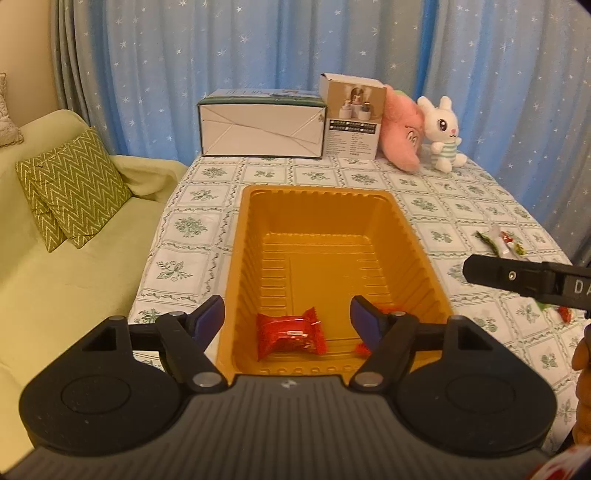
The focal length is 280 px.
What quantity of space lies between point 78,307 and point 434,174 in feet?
3.429

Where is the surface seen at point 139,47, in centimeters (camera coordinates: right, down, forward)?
(-60.5, -75.7, 80.8)

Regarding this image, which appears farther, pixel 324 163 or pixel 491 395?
pixel 324 163

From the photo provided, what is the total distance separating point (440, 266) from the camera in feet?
1.192

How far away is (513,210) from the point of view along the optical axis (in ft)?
1.637

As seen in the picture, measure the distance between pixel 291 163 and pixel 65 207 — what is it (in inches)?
33.09

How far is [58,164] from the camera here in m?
0.734

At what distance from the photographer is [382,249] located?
0.365 meters

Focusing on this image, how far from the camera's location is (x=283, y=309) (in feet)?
0.996

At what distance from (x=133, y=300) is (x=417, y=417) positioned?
81.3 centimetres

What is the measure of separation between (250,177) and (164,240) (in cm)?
22.0

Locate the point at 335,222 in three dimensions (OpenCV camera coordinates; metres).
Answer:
(0.069, -0.017, 0.398)

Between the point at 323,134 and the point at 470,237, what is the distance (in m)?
0.369

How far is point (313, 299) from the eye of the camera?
316 millimetres

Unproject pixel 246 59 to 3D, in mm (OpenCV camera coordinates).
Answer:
(-139, -577, 779)

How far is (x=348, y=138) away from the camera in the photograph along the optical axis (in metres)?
0.599

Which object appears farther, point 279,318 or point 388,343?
point 279,318

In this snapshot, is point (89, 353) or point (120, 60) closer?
point (89, 353)

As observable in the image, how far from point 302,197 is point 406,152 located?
34.1 cm

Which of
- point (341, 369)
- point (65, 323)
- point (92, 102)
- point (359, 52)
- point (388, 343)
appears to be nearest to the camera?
point (388, 343)

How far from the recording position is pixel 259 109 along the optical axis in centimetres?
53.5

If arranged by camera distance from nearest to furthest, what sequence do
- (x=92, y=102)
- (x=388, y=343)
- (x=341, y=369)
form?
(x=388, y=343)
(x=341, y=369)
(x=92, y=102)

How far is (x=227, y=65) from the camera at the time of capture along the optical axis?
0.802m
